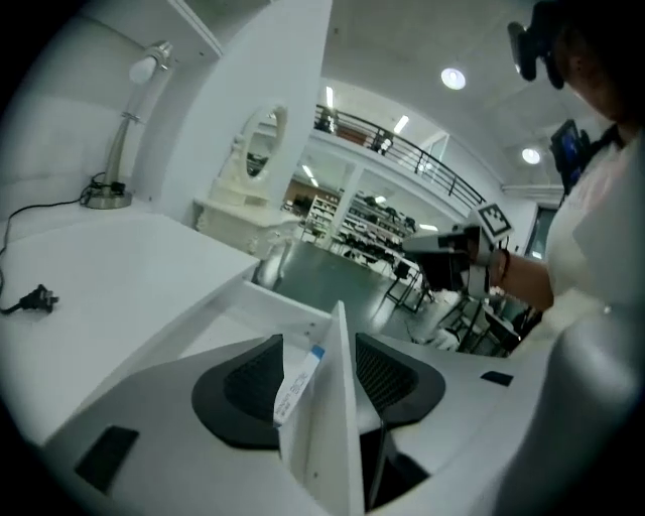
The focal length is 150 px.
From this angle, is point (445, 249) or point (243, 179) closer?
point (445, 249)

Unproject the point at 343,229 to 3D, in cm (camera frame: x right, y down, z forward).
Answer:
(59.9, -83.1, 404.3)

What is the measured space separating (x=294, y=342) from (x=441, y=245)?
1.129 ft

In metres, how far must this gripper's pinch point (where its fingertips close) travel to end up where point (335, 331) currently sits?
0.182

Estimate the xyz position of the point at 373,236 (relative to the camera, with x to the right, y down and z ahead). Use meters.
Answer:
(1.433, -0.646, 4.009)

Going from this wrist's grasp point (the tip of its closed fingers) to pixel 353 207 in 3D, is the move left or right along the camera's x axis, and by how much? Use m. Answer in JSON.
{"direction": "right", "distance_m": 0.847}

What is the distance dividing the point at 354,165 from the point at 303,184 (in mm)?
2181

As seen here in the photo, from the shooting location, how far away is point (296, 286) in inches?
72.54

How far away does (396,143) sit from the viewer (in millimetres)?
3193

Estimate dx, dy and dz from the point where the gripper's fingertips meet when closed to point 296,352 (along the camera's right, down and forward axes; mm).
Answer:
(-60, 145, 184)

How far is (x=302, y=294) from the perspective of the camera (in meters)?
1.730

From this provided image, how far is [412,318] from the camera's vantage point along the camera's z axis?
210.3cm

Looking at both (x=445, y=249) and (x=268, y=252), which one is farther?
(x=268, y=252)

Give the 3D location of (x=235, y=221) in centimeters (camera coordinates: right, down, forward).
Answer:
(-42.3, -19.2, 68.2)

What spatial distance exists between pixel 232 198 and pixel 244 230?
0.281 metres

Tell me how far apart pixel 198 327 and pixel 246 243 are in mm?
531

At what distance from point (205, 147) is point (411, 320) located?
2.860 metres

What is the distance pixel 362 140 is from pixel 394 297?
12.631ft

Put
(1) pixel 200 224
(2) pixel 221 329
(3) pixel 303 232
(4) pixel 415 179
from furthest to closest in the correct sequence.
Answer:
(3) pixel 303 232 → (4) pixel 415 179 → (1) pixel 200 224 → (2) pixel 221 329

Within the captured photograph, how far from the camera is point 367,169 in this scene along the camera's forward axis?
10.972 ft

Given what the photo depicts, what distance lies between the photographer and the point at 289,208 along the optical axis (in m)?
5.217

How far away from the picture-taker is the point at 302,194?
16.626ft

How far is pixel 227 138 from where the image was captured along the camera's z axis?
2.084 feet

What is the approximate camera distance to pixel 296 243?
3724mm

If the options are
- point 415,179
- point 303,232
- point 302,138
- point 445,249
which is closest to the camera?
point 445,249

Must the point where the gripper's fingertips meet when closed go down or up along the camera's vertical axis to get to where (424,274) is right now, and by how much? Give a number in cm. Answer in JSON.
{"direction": "up", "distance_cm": 2.7}

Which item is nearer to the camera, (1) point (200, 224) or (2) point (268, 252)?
(1) point (200, 224)
